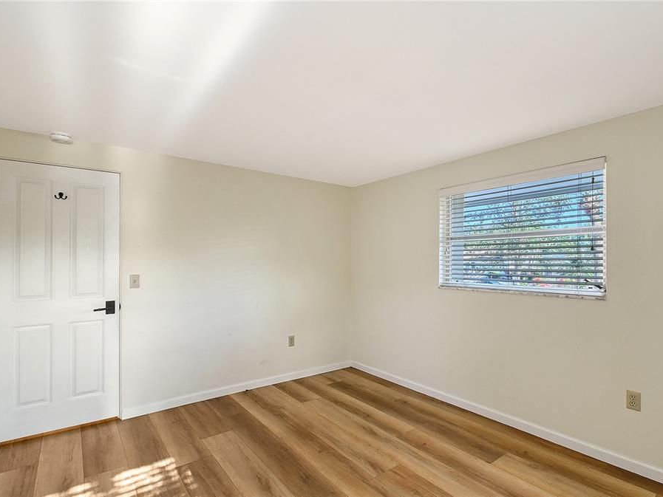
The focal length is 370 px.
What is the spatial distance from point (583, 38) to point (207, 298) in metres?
3.43

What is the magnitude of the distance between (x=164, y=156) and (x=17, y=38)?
185 cm

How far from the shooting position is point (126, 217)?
129 inches

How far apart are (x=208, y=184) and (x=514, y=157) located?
9.25 feet

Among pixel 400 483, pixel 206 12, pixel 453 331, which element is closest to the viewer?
pixel 206 12

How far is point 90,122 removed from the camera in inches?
105

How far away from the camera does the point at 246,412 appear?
11.0ft

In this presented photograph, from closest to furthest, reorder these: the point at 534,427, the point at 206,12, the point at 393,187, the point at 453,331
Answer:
the point at 206,12 < the point at 534,427 < the point at 453,331 < the point at 393,187

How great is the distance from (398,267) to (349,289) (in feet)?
2.99

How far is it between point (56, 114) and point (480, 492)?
11.8 ft

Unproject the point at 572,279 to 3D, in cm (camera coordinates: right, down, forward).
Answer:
(177, 23, 270)

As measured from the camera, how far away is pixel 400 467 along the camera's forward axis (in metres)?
2.44

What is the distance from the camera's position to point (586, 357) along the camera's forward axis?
2.59m

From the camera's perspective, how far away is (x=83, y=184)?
311 centimetres

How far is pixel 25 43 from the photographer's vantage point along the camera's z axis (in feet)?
5.53

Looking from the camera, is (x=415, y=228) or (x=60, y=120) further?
(x=415, y=228)

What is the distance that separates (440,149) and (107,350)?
3328mm

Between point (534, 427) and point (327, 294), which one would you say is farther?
point (327, 294)

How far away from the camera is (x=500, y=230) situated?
3.20 m

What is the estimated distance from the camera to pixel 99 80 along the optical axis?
2.03m

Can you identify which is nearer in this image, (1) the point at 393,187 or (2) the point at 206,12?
(2) the point at 206,12

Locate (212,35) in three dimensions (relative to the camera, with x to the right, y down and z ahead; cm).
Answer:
(-51, -91, 160)

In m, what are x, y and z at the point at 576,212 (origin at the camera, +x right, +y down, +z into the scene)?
(1.80, -0.26, 2.68)
